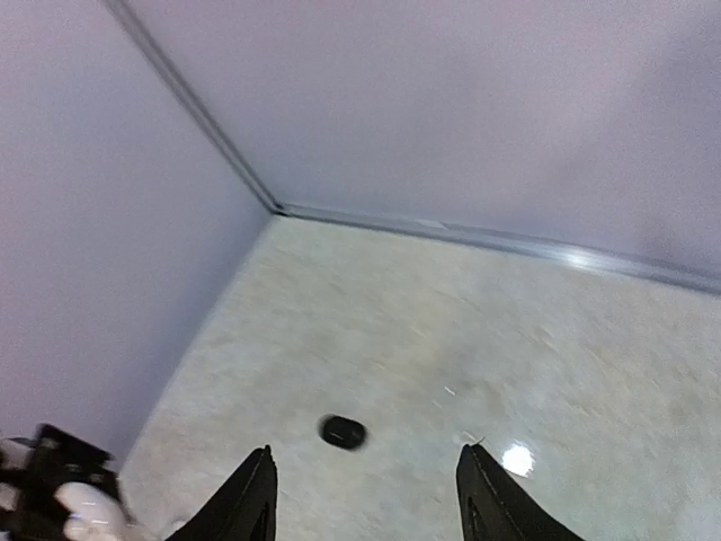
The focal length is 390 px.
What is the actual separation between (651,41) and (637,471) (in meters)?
0.424

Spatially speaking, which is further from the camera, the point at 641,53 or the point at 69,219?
the point at 69,219

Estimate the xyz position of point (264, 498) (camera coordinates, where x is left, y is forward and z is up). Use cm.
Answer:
(2.4, 8.1, -5.7)

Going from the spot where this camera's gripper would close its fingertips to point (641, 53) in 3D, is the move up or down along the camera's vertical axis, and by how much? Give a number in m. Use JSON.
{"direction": "up", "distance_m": 0.246}

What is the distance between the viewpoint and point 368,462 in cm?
42.8

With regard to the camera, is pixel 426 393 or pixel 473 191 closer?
pixel 426 393

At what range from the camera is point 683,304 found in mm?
361

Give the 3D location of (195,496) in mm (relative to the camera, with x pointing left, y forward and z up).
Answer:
(258, 484, -351)

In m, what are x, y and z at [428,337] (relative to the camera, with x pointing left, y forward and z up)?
(-0.086, 0.487, -0.088)

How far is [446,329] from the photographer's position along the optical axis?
483 mm

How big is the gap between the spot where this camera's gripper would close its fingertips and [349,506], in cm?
39.0

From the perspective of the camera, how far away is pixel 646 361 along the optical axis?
352 mm

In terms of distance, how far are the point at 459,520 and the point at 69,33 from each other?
2.983 ft

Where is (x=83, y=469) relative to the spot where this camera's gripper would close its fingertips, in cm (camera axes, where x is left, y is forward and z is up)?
(20.2, 10.8, -9.2)

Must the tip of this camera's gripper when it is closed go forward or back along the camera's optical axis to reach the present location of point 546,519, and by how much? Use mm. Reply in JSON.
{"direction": "back", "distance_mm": 37}

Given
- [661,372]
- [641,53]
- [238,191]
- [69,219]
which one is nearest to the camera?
[641,53]

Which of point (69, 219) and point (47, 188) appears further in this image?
point (69, 219)

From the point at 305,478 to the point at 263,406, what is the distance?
13.1 cm

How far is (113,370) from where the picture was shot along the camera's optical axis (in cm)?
63.0

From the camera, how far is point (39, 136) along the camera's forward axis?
0.448 m

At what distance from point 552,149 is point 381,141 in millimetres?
233

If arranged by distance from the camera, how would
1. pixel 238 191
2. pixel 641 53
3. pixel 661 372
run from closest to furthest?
pixel 641 53 < pixel 661 372 < pixel 238 191

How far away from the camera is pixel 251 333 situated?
0.610 meters

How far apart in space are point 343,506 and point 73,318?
0.554 m

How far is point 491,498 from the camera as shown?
0.218 feet

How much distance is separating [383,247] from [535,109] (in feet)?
1.023

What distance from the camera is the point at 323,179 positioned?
656mm
